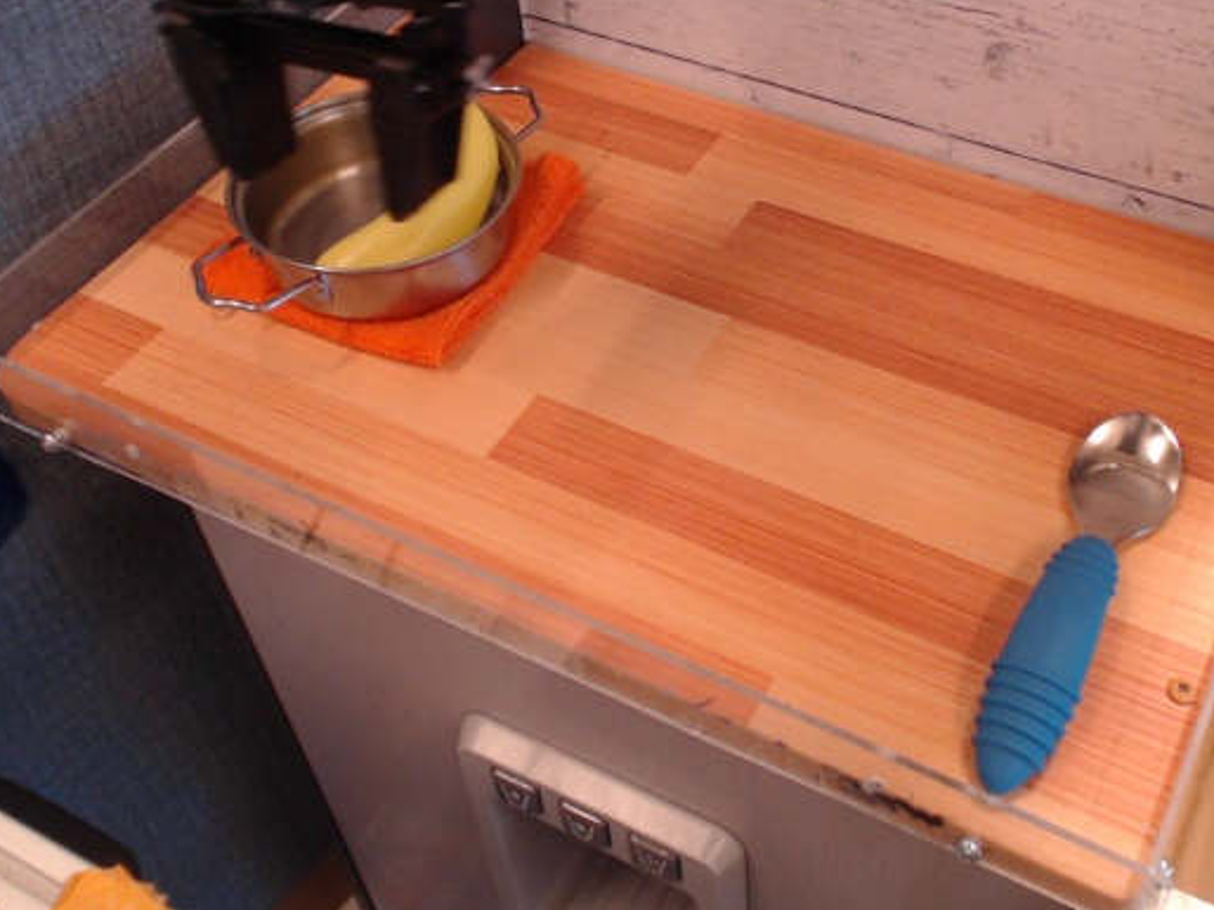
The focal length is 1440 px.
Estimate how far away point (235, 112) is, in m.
0.41
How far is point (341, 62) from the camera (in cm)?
38.3
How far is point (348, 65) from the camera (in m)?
0.38
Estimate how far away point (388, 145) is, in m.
0.38
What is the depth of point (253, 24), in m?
0.39
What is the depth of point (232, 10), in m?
0.40
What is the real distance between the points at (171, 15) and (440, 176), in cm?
8.2
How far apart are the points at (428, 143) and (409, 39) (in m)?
0.03
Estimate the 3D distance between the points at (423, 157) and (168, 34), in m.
0.08
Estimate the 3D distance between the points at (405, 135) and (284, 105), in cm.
7.0
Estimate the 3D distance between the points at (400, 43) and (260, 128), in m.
0.07
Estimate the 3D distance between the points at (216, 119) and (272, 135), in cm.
2.2
